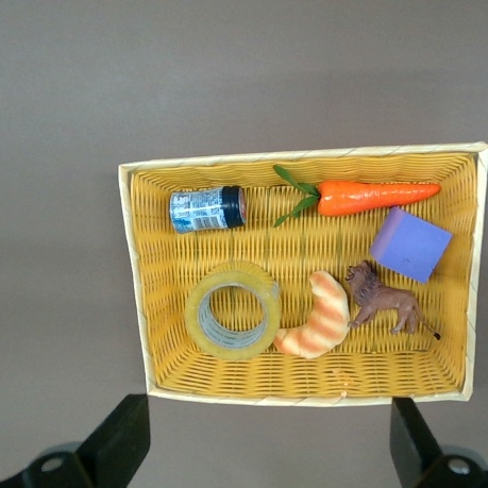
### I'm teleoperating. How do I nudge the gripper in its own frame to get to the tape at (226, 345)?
7 cm to the left, 8 cm down, 31 cm forward

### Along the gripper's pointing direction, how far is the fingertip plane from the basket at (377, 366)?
34 cm

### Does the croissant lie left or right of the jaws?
right

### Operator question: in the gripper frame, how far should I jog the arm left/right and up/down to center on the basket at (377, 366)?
11 cm to the right, 12 cm down

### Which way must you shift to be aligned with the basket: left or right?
right

